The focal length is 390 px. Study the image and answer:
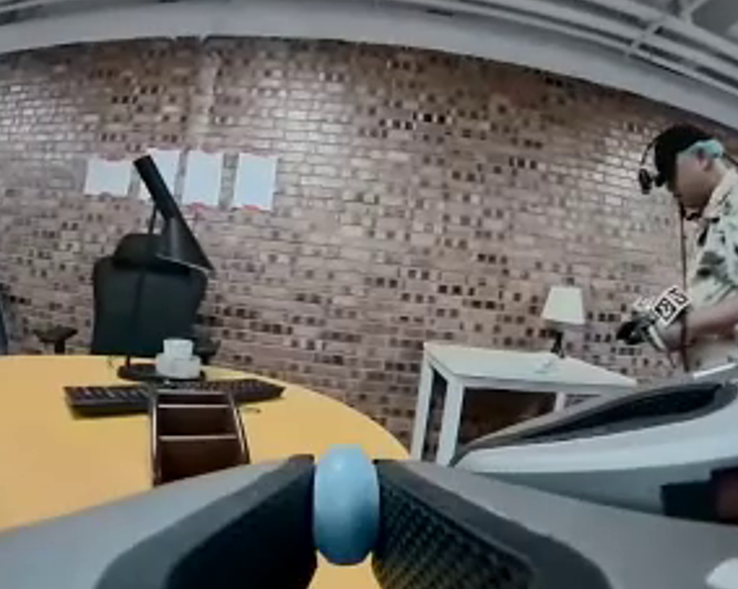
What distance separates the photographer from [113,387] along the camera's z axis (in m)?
0.66

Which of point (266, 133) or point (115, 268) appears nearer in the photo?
point (115, 268)

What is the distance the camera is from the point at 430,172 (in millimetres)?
2003

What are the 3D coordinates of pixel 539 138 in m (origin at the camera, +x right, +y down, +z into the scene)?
(0.972, -0.870, 2.039)

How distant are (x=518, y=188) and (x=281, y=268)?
52.87 inches

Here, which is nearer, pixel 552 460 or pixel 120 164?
pixel 552 460

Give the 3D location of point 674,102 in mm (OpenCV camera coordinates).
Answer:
(2040, -1232, 2077)

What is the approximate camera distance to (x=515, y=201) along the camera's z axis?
2.04 meters

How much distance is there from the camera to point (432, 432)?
2.03 meters

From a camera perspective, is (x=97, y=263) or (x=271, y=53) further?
(x=271, y=53)

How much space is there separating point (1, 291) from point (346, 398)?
2.27 m

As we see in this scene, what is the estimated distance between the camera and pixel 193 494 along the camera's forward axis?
0.251 ft

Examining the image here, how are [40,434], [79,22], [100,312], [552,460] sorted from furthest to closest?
[79,22] → [100,312] → [40,434] → [552,460]

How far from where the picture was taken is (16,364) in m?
0.72

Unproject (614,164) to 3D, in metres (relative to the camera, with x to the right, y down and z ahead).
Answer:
(1.472, -0.754, 2.075)

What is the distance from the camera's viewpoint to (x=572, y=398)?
2.02 meters

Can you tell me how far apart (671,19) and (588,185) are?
1035 mm

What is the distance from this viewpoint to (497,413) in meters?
2.06

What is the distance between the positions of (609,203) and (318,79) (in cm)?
180.7

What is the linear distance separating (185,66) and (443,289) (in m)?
1.93

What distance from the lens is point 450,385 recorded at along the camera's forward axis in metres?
1.48

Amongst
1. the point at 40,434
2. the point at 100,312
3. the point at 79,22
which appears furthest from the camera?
the point at 79,22

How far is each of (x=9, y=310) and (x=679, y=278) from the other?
419.3cm
